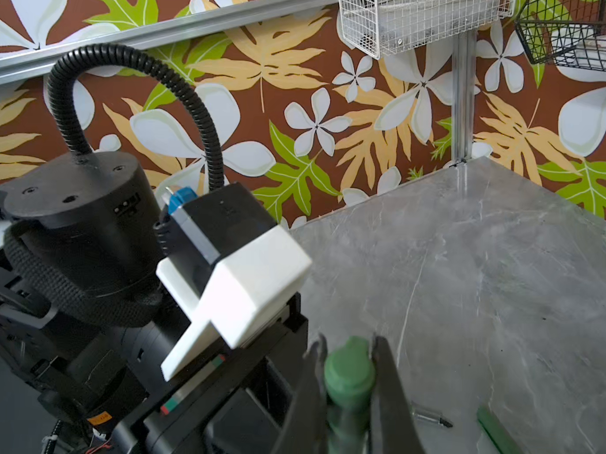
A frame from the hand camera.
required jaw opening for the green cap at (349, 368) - 1.3 cm
